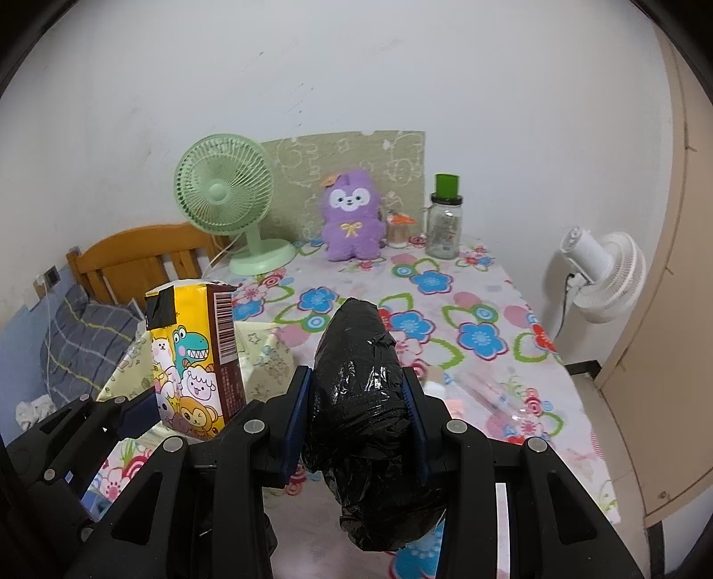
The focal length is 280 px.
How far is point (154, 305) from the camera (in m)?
0.109
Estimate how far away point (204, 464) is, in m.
0.063
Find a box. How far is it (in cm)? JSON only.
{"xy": [199, 389], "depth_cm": 10.4}
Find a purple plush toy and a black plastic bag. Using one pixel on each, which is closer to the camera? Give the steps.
Purple plush toy: pixel (352, 232), depth: about 57.7 cm
Black plastic bag: pixel (357, 437), depth: about 9.0 cm
Depths: 9.0 < 57.7
Closer to the camera: black plastic bag
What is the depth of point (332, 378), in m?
0.106
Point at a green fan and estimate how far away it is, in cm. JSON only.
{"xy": [223, 175], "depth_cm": 42.7}
